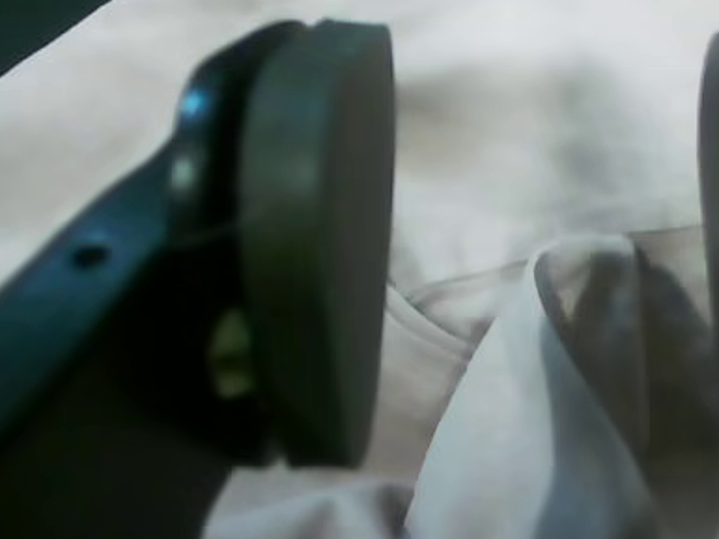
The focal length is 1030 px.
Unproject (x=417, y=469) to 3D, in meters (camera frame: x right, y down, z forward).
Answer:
(0.012, 0.039, 0.205)

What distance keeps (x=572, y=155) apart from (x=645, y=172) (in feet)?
0.05

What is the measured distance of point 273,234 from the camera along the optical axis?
86 mm

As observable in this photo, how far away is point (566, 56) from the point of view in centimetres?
21.1

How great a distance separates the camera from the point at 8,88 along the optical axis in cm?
28.0

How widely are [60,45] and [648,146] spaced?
155 mm

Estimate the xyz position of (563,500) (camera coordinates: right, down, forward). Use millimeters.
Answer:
(36, 41, 180)

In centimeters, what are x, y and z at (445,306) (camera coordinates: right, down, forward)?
(1.9, 0.8, 22.1)

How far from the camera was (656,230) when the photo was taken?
192mm

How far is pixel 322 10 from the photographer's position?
0.24 metres

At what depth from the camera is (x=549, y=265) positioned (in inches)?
7.80

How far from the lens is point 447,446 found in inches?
7.65

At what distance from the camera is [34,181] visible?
0.907ft

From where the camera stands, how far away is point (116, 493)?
0.264 feet
